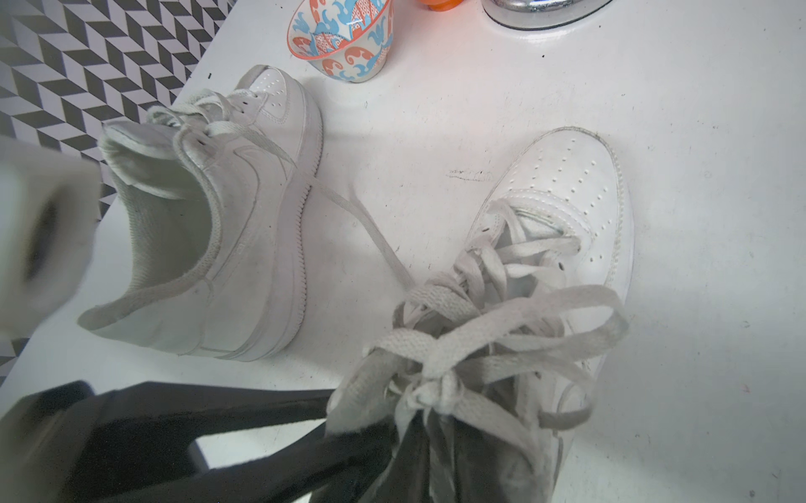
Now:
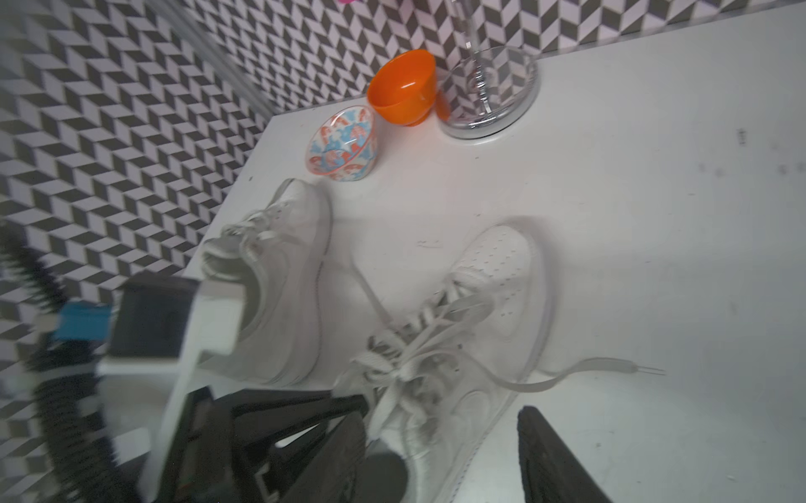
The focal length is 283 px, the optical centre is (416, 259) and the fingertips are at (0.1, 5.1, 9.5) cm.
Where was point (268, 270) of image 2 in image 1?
[224, 186]
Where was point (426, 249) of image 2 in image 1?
[463, 182]
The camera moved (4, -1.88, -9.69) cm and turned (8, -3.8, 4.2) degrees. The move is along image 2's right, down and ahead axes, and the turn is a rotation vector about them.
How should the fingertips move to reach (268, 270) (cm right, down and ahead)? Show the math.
In image 1: (224, 186)
Lens distortion: small, but non-square pixels can throw off triangulation
Depth by eye ≈ 30.2 cm
Right of the camera ≈ -16.0 cm
Down from the camera ≈ 1.1 cm
Offset = (right, down, depth) - fingertips = (-16.0, 1.1, 30.2) - (0.1, 5.1, 9.5) = (-16.1, -4.0, 20.7) cm
Between the fingers? no
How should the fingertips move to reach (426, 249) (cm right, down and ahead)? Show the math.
In image 1: (463, 182)
Lens distortion: small
With the camera's turn undone = (463, 182) rotated by (-8, 3.8, -4.2) degrees = (477, 219)
Disparity in x = 477 - 426 = 51 px
Pixels from centre = 477 - 416 = 61 px
Depth = (focal length · move right - pixels from centre · move ahead) / disparity = (283 · 4 - 61 · (-9.69)) / 51 = (1132 - (-591.09)) / 51 = 1723.09 / 51 = 33.8 cm
Right of the camera = (x - centre x) · depth / focal length = (426 - 416) · 33.8 / 283 = 1.2 cm
Down from the camera = (y - centre y) · depth / focal length = (249 - 259) · 33.8 / 283 = -1.2 cm
Offset = (right, down, depth) - fingertips = (1.2, -1.2, 33.8) - (0.1, 5.1, 9.5) = (1.1, -6.3, 24.3) cm
Between the fingers? no
